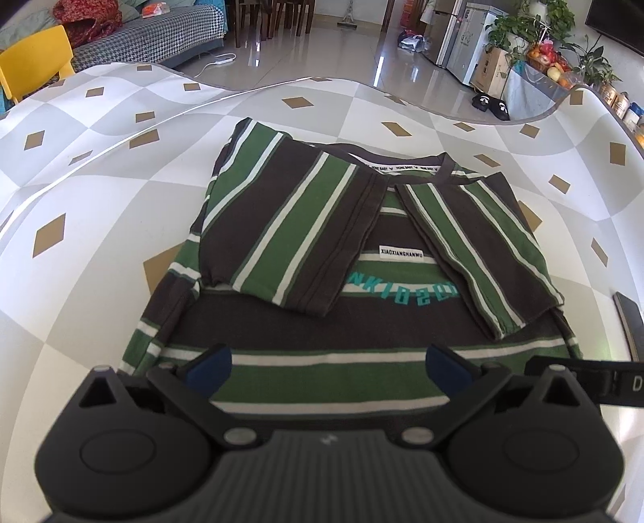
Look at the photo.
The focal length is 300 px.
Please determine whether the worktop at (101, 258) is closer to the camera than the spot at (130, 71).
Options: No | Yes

Yes

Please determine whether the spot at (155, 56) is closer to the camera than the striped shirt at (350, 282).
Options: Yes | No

No

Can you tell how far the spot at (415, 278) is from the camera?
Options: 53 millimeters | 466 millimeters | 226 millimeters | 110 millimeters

226 millimeters

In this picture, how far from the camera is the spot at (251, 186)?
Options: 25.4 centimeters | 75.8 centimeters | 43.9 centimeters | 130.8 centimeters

25.4 centimeters

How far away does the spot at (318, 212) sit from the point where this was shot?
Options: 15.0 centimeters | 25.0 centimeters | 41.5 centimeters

25.0 centimeters

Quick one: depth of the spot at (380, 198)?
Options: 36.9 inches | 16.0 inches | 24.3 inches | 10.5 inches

10.5 inches

